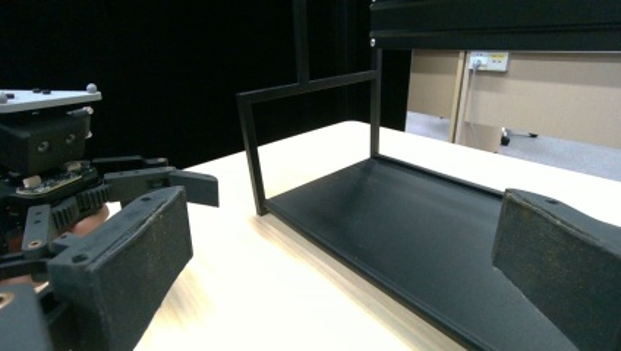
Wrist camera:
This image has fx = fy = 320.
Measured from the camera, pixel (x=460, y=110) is 1.575 m away.
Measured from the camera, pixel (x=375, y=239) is 0.297 m away.
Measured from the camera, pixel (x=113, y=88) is 0.950 m away.
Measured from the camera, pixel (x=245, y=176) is 0.472 m away.
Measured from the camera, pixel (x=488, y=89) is 1.463 m away.
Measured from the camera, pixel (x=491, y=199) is 0.349 m away.
